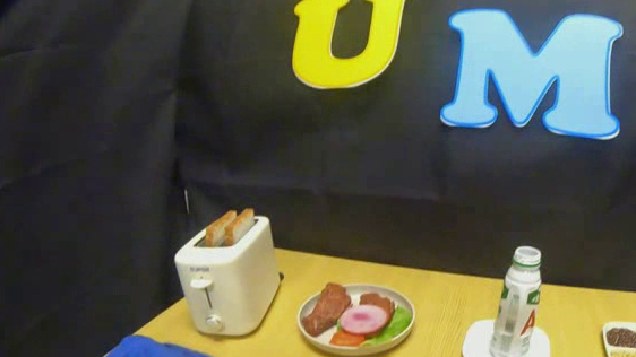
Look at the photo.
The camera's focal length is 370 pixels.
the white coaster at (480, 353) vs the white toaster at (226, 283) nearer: white coaster
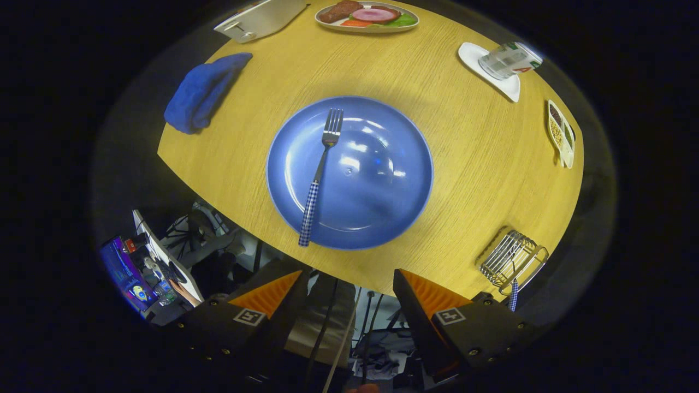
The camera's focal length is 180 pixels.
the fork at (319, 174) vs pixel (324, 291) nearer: fork at (319, 174)
